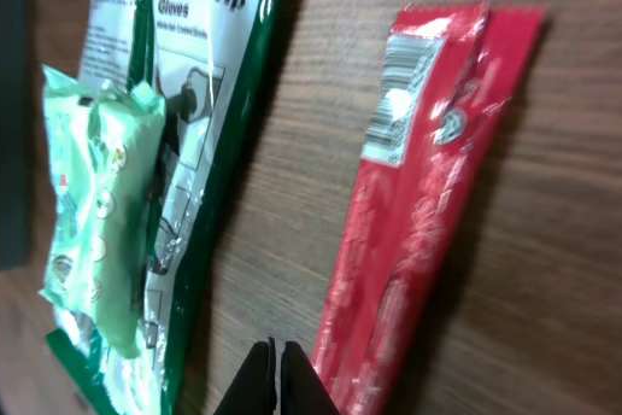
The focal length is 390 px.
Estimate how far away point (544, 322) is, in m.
0.089
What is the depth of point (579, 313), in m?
0.085
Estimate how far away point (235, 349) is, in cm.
16.5
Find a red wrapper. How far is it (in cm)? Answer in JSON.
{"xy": [458, 46], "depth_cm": 9.0}
